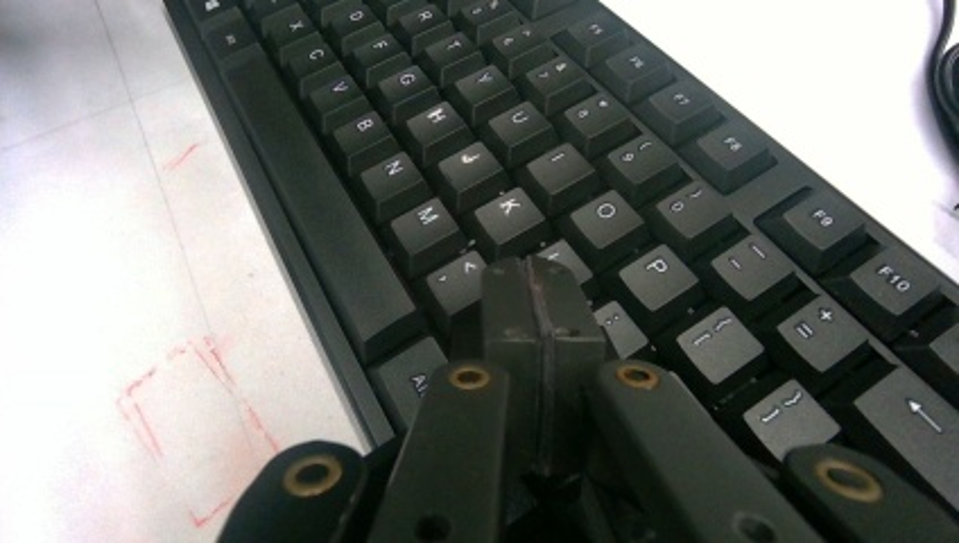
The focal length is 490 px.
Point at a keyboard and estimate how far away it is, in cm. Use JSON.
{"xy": [460, 134], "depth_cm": 13.7}
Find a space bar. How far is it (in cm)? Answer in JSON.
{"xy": [360, 283], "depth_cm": 11.9}
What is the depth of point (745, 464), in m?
0.053
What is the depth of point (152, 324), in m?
0.137
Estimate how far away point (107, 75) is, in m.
0.189
